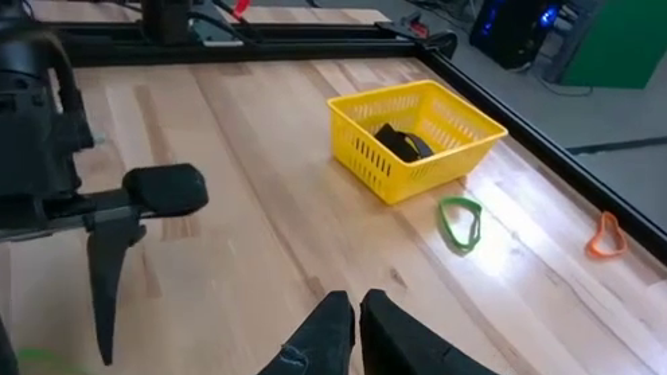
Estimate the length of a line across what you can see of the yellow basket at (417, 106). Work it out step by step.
Actual size ≈ 16.7 cm
Opposite edges: (335, 156), (496, 123)
Size in pixels = sqrt((496 - 335)^2 + (156 - 123)^2) = 164 px
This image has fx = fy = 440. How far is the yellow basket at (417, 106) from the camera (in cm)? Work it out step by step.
Depth = focal length * actual size / size in pixels = 440 * 16.7 / 164 = 44.8 cm
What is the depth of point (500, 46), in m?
3.044
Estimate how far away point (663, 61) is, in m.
3.824
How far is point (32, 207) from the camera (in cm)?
21.6
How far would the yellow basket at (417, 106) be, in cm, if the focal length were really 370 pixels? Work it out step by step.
Depth = focal length * actual size / size in pixels = 370 * 16.7 / 164 = 37.7 cm
